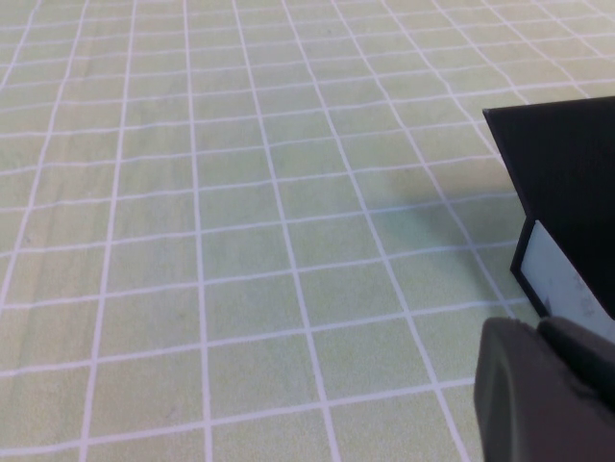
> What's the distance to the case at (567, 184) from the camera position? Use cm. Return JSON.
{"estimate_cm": 26.2}
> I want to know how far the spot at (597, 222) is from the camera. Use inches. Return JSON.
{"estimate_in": 10.2}
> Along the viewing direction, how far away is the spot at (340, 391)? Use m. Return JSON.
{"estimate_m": 0.256}
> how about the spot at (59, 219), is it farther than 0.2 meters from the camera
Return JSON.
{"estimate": true}
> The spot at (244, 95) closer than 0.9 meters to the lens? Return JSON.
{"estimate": true}
